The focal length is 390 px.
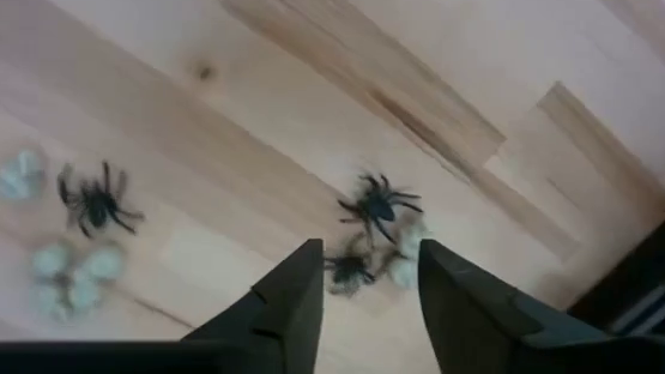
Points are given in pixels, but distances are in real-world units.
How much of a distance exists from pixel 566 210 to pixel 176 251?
6.69 inches

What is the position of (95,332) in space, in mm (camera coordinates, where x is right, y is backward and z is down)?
(-107, -177, 66)

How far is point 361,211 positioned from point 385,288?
0.041 m

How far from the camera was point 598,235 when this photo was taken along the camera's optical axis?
0.176 metres

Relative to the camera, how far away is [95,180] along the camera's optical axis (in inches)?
5.92

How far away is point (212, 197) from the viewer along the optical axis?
157 mm

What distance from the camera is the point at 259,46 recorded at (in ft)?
0.448

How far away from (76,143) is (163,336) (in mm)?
94

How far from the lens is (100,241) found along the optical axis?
6.29 inches

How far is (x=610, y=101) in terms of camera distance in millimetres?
152

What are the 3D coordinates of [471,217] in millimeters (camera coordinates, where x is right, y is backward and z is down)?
(61, -168, 13)

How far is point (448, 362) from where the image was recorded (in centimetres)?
8.5

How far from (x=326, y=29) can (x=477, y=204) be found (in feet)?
0.308

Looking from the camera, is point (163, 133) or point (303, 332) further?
point (163, 133)

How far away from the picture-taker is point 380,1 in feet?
0.438

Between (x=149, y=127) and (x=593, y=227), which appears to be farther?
(x=593, y=227)

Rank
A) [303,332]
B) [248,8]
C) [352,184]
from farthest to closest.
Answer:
1. [352,184]
2. [248,8]
3. [303,332]

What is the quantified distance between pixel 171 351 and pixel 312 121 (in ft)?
0.391

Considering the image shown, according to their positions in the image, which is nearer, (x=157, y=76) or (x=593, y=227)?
(x=157, y=76)

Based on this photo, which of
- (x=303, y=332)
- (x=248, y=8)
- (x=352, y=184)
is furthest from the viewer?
(x=352, y=184)

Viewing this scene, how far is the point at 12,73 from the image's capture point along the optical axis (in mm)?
135

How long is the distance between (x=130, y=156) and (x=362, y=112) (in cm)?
8.9

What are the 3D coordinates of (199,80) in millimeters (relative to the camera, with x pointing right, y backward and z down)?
(-47, -140, -37)
